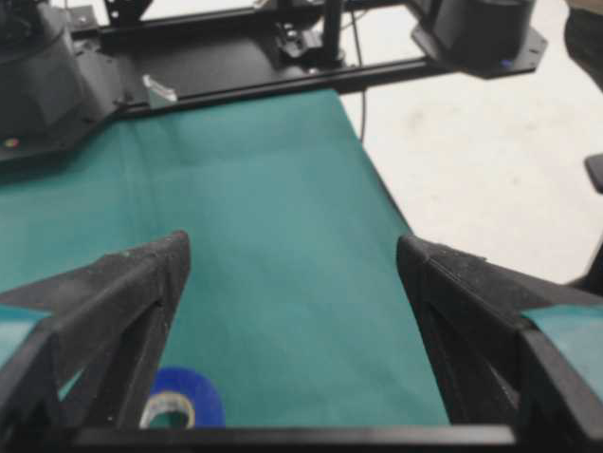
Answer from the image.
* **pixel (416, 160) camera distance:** 199.4 centimetres
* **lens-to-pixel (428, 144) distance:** 204.9 centimetres
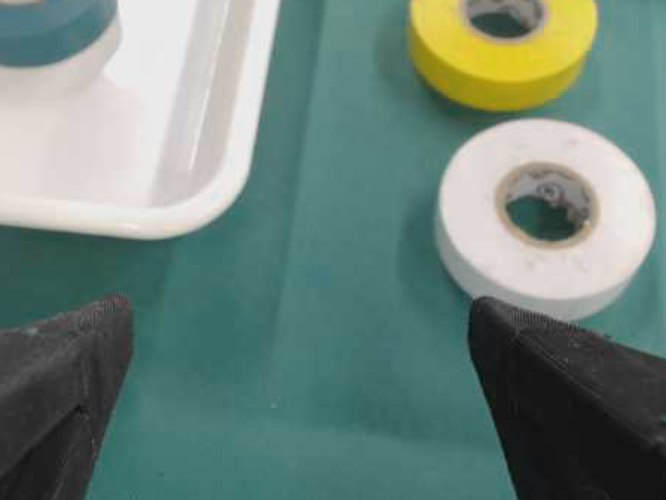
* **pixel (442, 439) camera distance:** 31.9 centimetres
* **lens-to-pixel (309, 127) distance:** 38.6 centimetres
